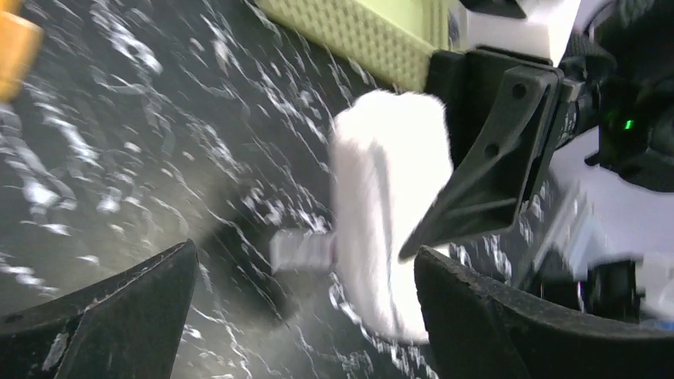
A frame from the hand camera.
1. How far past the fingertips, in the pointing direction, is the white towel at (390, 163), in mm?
50 mm
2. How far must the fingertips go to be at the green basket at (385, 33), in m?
0.37 m
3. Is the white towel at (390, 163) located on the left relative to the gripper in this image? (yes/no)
No
